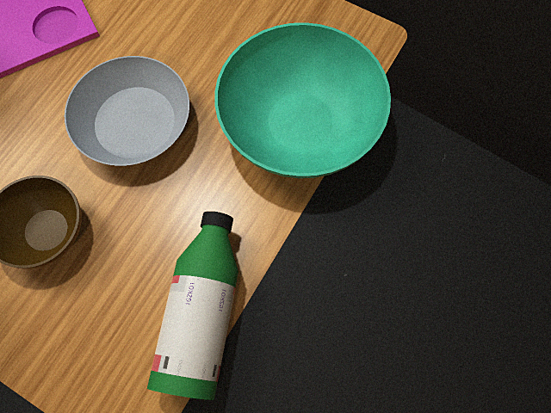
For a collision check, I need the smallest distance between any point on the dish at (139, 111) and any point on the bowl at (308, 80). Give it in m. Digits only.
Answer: 0.03
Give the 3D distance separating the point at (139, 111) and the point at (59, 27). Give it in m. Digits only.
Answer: 0.16
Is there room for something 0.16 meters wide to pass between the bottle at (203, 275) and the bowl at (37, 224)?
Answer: no
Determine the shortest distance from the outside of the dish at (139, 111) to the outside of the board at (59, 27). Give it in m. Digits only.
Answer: 0.07
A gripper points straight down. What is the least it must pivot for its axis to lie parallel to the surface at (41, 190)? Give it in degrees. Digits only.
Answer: 36
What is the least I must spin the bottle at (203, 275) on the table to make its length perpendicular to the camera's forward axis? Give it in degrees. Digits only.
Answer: 81
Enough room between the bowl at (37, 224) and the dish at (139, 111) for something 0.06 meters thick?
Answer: no
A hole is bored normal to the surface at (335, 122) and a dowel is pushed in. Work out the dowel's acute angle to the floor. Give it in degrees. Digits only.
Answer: 82
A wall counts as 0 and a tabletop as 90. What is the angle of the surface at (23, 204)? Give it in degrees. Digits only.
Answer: 44
